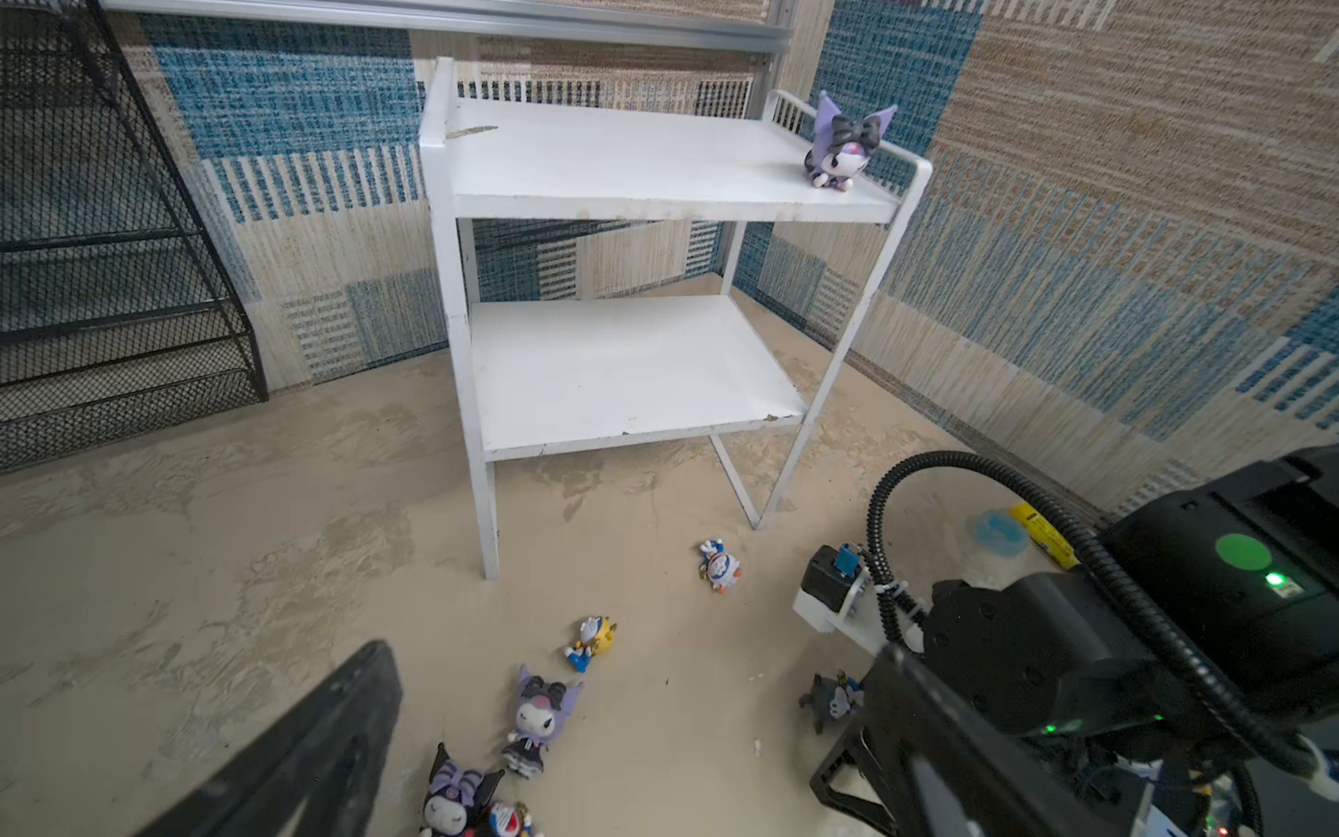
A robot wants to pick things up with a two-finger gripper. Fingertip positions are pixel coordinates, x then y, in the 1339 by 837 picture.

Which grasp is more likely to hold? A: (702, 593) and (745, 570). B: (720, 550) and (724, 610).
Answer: A

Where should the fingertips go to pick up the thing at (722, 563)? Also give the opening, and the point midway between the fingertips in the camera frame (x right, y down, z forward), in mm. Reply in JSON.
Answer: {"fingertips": [[695, 588], [748, 569]], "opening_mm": 61, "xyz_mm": [78, 162, 465]}

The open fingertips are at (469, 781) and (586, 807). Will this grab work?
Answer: No

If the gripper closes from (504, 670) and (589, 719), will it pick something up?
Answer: Yes

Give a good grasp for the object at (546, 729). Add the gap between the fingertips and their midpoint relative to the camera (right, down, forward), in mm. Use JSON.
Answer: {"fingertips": [[490, 740], [593, 710]], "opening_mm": 77, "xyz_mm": [-76, 230, 360]}

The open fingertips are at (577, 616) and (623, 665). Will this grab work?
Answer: Yes

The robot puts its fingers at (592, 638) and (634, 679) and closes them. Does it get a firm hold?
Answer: No

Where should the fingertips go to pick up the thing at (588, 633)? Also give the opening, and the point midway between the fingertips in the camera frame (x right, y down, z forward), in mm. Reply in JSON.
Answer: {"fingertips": [[570, 632], [612, 669]], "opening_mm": 48, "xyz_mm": [-45, 198, 404]}

